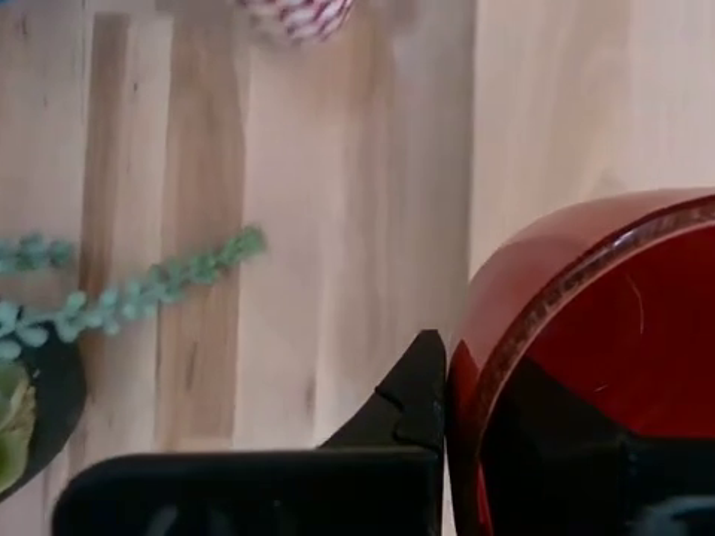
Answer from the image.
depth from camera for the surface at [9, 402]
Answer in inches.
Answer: 8.3 inches
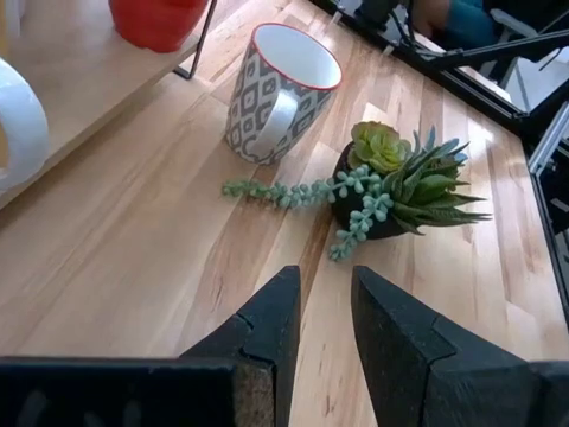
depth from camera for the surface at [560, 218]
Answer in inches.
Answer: 31.6 inches
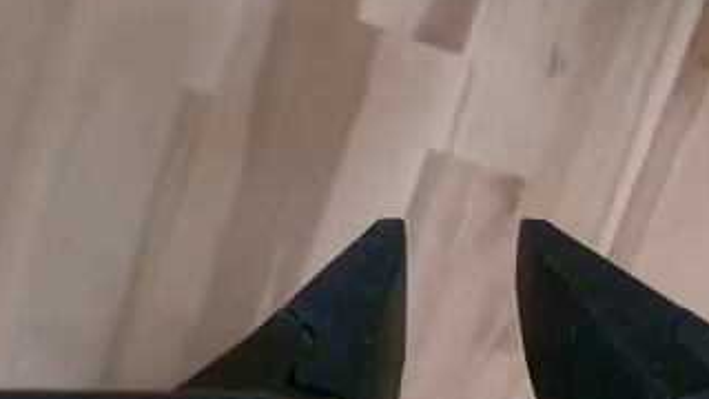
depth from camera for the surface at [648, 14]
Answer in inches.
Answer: 11.0 inches
